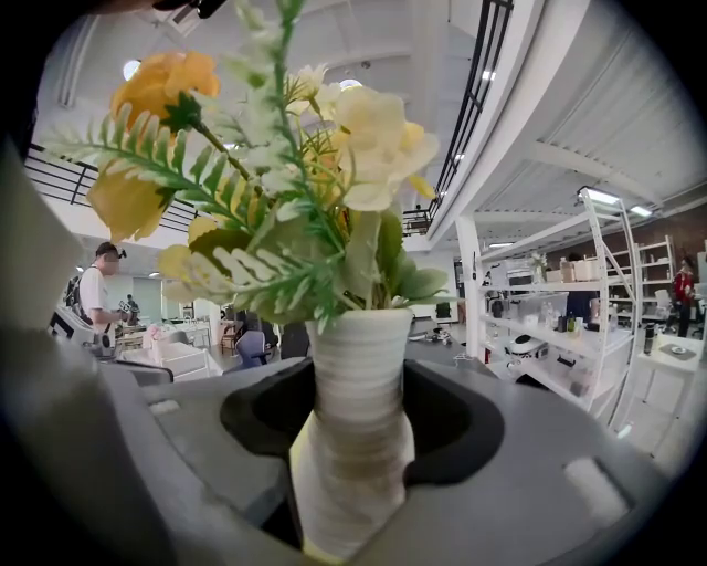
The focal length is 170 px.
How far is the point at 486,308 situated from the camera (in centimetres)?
231.5

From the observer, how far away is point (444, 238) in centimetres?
389.0

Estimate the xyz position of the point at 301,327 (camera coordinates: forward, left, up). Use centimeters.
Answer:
(161.5, 56.4, -50.1)

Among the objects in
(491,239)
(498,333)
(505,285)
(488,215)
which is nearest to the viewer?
(505,285)

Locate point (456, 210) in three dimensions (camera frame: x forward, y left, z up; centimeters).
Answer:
(248.9, -170.9, 115.9)

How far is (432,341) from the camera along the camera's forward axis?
136.18 inches

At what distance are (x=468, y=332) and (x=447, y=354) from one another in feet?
1.83

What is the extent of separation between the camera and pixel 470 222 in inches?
94.66

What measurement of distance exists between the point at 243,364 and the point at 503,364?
11.830 feet

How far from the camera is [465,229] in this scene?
243.8cm

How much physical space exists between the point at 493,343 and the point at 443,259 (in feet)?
13.57

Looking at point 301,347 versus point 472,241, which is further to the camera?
point 472,241

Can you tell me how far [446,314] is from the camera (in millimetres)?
5517

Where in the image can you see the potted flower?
(356,377)

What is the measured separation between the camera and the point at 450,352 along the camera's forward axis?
2693 millimetres

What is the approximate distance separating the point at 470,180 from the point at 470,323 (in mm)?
2155

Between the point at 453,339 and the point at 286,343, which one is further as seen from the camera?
the point at 453,339

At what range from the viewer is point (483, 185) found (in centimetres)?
155.9
